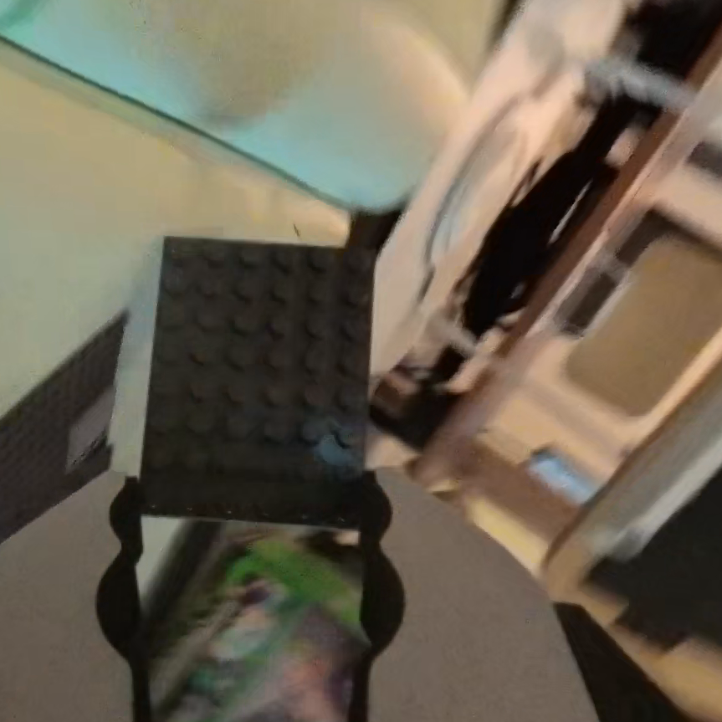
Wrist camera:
larger camera distance the point at (107, 498) or the point at (74, 628): point at (107, 498)
range to the dark studded plate near (255, 379) (metres): 0.15
distance from camera to the point at (531, 517) (metres): 2.53
estimated depth of the point at (657, 435) (metres): 0.35
distance from camera to the point at (495, 298) (metres): 1.72
depth to the point at (475, 296) (metres): 1.77
lens-to-point at (459, 142) distance (metres): 0.33
